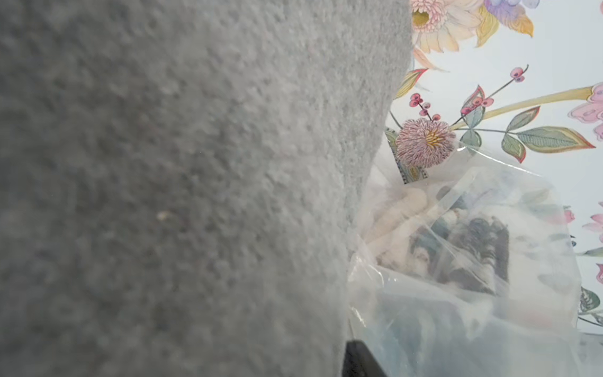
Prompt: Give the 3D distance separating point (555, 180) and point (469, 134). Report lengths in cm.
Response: Close to 13.6 centimetres.

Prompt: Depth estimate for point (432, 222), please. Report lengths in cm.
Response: It's 42.9 centimetres away.

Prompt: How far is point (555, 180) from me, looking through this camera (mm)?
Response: Around 527 millimetres.

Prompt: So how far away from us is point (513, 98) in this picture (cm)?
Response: Point (513, 98) sits about 46.0 centimetres away.

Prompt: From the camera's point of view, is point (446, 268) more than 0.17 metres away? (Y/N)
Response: Y

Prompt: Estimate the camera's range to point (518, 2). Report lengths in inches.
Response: 15.1 inches from the camera.

